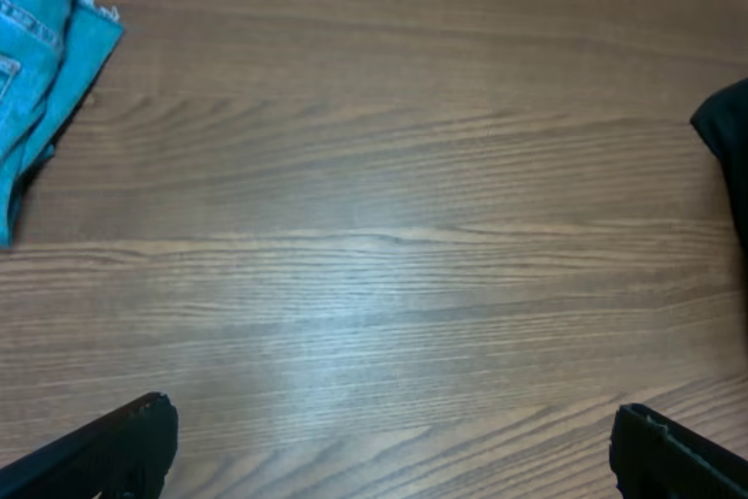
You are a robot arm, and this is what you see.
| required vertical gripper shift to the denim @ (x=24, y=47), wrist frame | Up 63 mm |
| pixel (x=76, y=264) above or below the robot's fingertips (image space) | Above |
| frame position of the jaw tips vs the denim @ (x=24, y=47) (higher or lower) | Lower |
